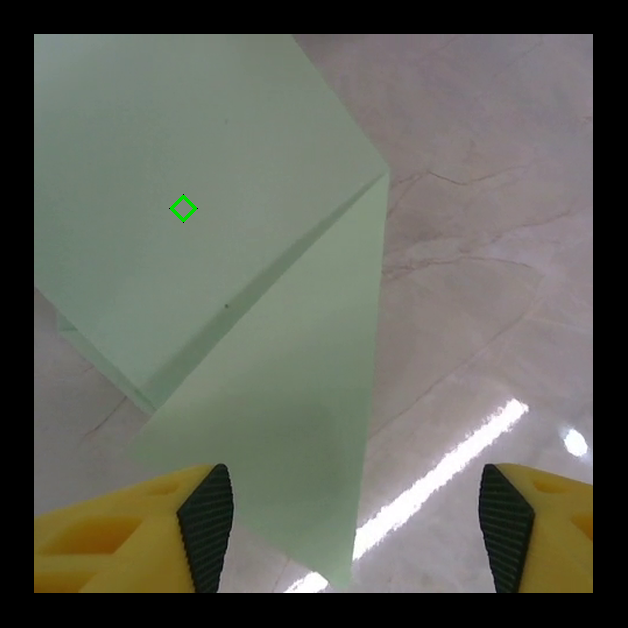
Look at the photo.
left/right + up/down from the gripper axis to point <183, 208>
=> left 0.045 metres, up 0.044 metres
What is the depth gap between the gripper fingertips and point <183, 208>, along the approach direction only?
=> 0.054 metres
